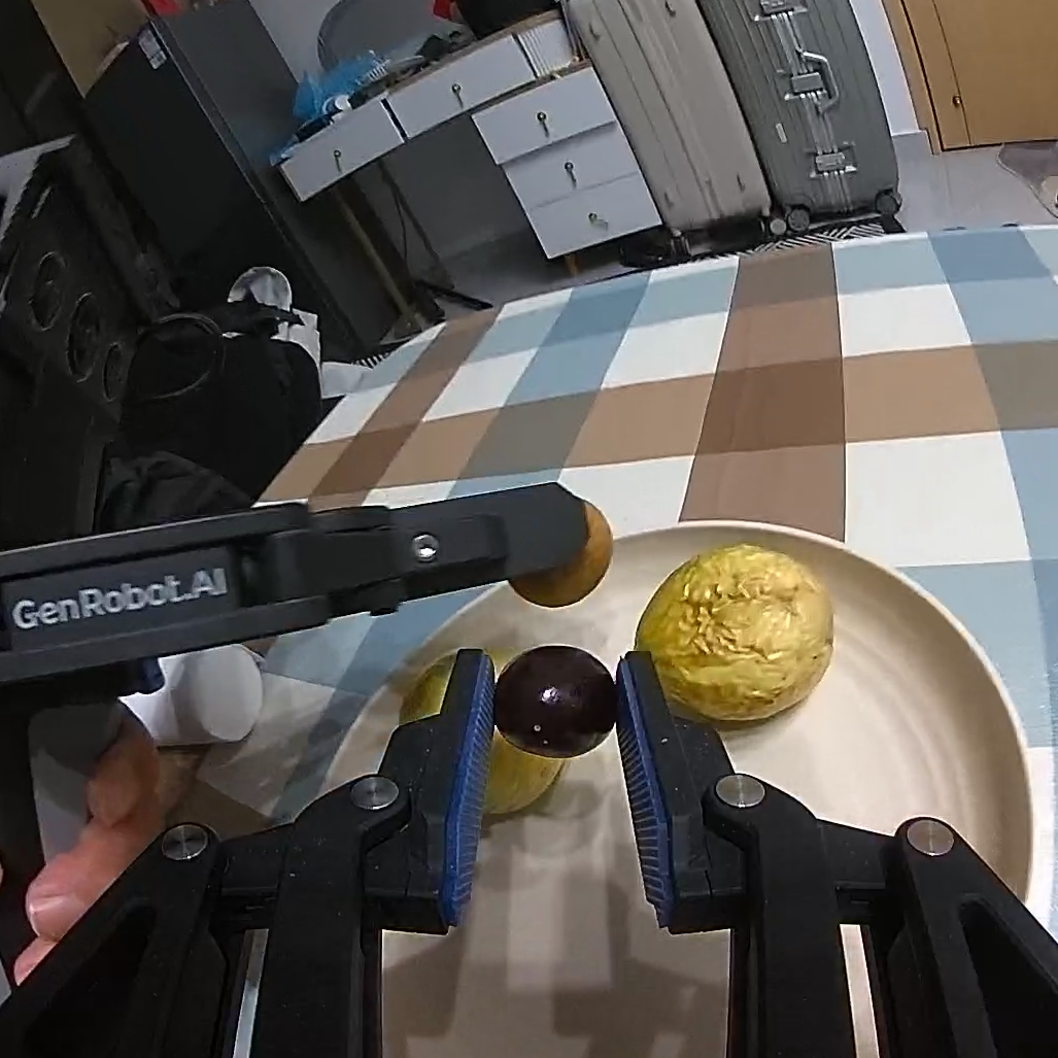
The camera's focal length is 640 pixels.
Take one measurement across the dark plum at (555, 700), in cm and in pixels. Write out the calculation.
Physical span ≈ 2.3 cm
Endpoints: (555, 646), (555, 757)
Span in the image = 757 - 646 = 111 px
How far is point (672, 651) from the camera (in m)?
0.152
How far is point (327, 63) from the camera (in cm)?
164.4
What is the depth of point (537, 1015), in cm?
12.8
